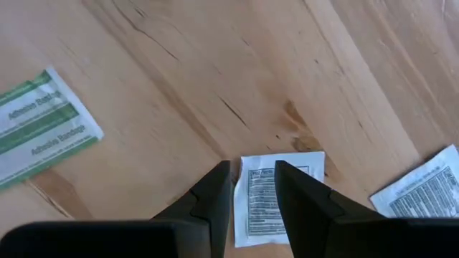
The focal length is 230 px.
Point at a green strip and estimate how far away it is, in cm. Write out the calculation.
Position in the image: (43, 129)
Endpoints: (13, 88), (53, 164)
Apparent size = √((53 − 13)² + (164 − 88)²) = 86 px
Real size ≈ 4.4 cm
Depth = focal length × real size / apparent size = 230 × 4.4 / 86 = 11.8 cm
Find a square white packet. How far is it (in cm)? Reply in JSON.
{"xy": [262, 200], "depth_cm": 14.8}
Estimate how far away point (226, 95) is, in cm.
13.2
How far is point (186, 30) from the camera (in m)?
0.12
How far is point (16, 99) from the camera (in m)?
0.12
